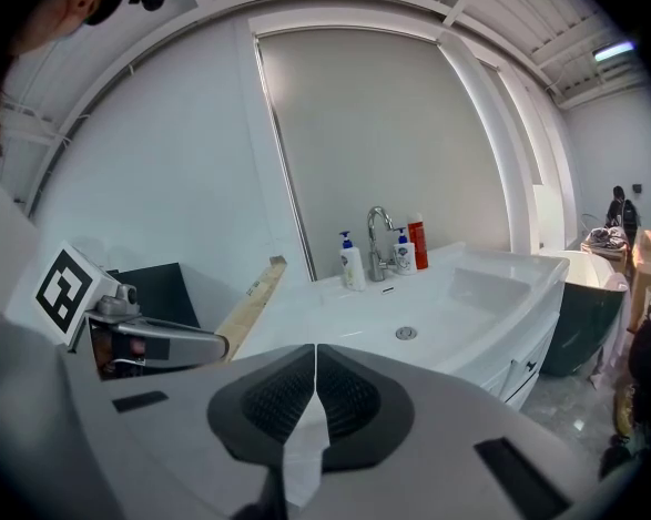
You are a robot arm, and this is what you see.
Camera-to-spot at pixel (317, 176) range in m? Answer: Around 0.741 m
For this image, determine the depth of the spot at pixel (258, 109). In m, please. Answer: Around 0.539 m
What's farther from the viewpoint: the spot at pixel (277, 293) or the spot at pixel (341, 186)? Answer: The spot at pixel (341, 186)
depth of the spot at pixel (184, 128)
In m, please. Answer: Around 0.518 m
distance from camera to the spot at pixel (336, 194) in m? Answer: Around 0.759 m
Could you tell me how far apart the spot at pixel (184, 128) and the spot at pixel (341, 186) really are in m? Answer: Around 0.828 m
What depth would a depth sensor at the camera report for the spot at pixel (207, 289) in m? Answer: Around 0.623 m
